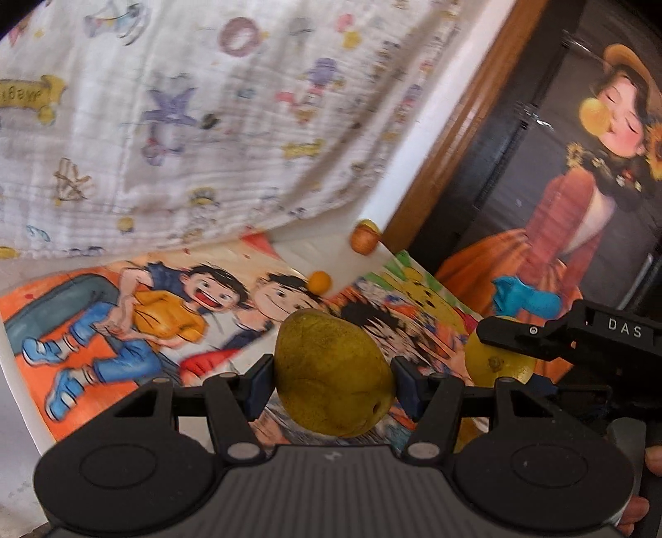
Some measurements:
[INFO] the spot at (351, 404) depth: 11.4 cm
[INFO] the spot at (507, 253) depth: 80.5 cm
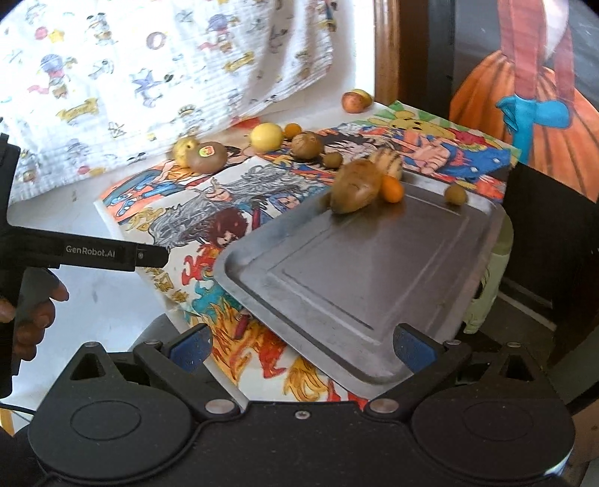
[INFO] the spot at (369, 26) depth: 55.6 cm
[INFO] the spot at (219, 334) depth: 19.2 cm
